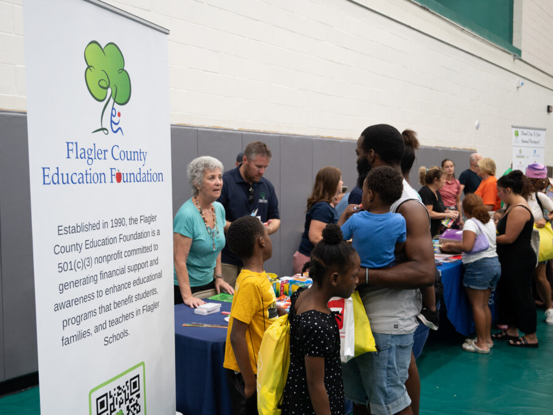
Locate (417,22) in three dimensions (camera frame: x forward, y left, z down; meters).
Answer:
(7.42, -2.20, -2.89)

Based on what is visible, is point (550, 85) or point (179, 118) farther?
point (550, 85)

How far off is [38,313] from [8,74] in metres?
2.35

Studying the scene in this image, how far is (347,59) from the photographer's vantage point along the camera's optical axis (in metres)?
6.07

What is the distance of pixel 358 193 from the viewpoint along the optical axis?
9.28 ft

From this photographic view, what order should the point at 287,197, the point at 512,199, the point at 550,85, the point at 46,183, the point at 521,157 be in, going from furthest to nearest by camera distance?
the point at 550,85, the point at 521,157, the point at 287,197, the point at 512,199, the point at 46,183

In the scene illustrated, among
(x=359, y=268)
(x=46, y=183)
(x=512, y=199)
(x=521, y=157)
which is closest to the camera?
(x=46, y=183)

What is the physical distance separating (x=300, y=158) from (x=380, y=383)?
12.1 feet

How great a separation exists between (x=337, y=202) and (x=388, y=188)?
2.75 m

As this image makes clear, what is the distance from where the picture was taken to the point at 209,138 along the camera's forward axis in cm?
425

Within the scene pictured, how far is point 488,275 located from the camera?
12.8ft

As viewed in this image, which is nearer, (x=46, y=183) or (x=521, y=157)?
(x=46, y=183)

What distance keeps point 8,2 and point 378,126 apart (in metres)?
2.59

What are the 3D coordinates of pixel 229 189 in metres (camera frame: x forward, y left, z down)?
(3.63, 0.37, -0.14)

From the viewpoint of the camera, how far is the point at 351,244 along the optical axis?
6.27ft

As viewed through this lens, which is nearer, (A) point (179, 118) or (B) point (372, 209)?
(B) point (372, 209)

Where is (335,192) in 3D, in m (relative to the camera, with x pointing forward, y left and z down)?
(3.97, -0.49, -0.12)

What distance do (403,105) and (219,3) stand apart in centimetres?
379

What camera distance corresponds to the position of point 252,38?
476 cm

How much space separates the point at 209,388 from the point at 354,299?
86cm

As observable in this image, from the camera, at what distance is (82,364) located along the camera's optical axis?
1485 mm

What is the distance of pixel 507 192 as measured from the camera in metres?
3.99

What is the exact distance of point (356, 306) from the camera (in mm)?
1818
